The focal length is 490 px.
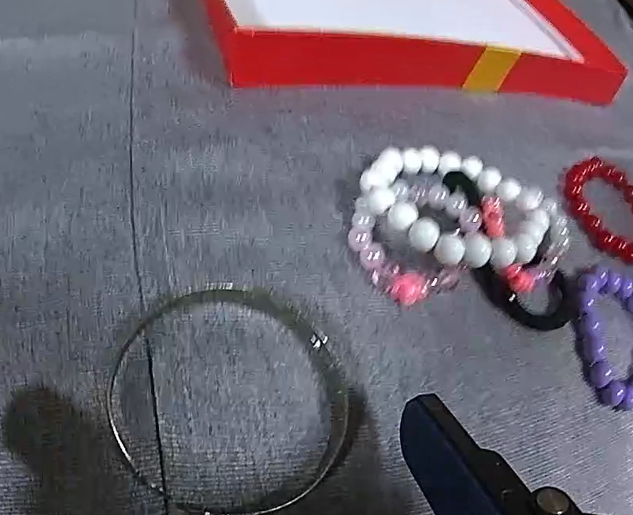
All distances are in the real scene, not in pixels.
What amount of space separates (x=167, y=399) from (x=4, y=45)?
0.192 m

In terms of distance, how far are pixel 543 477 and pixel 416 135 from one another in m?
0.141

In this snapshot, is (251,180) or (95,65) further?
(95,65)

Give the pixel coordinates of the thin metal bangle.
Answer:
[228, 405]

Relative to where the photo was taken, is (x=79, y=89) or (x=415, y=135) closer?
(x=79, y=89)

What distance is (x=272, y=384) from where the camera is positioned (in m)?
0.128

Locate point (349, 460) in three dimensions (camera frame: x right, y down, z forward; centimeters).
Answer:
(1.1, 5.4, 12.2)

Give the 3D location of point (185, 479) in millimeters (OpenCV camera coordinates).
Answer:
(-30, 55, 108)

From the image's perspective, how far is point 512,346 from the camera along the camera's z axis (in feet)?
0.505

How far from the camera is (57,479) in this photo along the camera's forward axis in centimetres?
9.8

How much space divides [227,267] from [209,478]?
62mm

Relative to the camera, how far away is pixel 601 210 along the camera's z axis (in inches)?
8.21

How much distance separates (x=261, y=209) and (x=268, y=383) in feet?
0.195

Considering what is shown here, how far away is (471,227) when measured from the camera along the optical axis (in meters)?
0.156

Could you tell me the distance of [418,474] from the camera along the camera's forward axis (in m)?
0.105

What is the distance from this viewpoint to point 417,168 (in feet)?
0.587

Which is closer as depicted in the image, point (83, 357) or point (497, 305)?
point (83, 357)

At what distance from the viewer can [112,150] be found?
0.159 meters

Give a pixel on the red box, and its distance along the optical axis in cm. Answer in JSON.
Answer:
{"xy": [397, 61], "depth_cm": 20.8}
